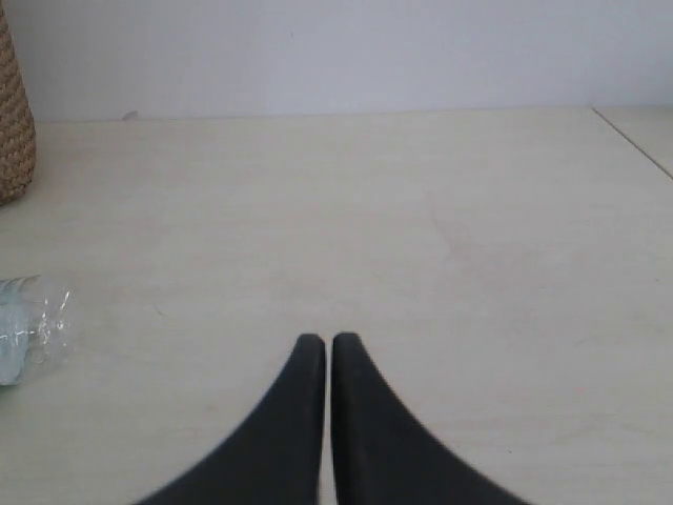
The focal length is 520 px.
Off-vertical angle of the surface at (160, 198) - 90 deg
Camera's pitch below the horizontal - 37 deg
